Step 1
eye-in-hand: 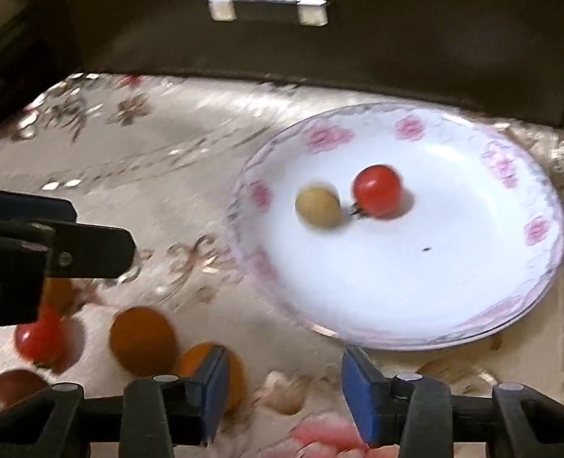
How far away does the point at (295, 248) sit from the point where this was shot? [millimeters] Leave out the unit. 254
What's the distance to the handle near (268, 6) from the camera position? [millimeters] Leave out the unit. 306
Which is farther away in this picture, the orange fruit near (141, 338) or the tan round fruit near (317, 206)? tan round fruit
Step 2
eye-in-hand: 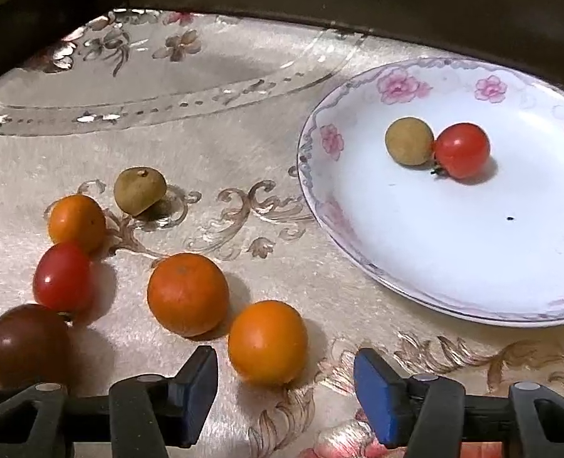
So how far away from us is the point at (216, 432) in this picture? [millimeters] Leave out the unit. 166
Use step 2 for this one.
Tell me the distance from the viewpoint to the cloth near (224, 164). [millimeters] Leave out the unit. 263
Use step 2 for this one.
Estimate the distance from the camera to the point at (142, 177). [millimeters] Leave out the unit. 228
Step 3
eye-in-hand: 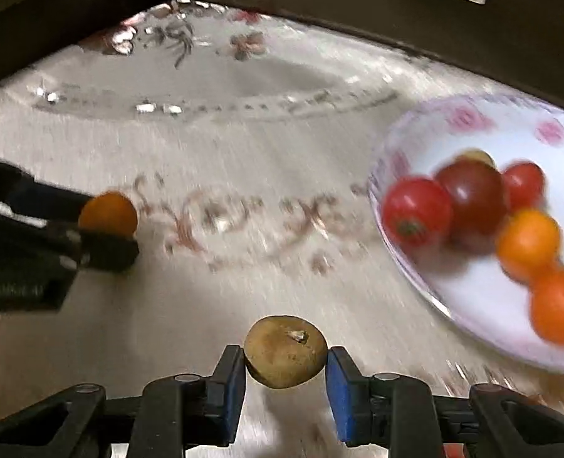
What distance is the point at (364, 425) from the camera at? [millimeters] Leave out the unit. 93
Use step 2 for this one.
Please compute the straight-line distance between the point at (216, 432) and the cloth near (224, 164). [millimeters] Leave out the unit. 151
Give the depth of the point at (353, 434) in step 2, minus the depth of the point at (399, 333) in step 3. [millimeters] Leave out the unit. -37
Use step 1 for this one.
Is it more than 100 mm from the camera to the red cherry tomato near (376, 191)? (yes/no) yes
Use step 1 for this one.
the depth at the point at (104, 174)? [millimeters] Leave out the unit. 334
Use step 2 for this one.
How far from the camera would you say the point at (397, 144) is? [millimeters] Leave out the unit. 232
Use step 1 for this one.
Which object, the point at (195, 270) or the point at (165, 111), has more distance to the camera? point at (165, 111)
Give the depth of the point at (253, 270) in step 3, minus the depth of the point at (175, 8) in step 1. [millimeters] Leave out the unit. -128
